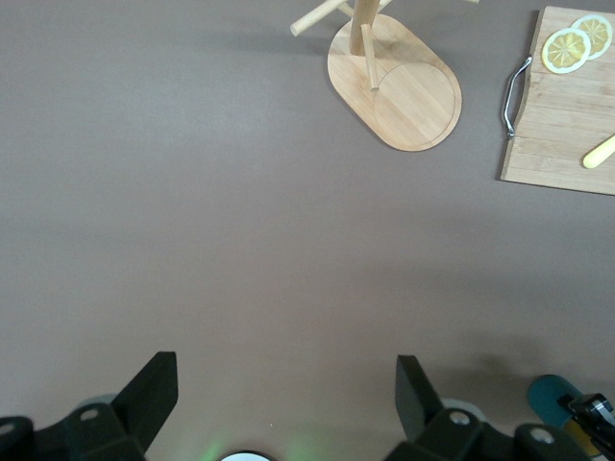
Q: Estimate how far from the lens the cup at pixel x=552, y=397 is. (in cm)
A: 58.2 cm.
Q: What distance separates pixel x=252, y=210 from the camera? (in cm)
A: 59.9 cm.
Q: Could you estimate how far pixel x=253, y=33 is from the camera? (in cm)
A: 54.5 cm.
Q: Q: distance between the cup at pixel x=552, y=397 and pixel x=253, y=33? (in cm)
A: 72.4 cm.
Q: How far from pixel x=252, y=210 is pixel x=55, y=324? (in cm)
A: 41.8 cm.
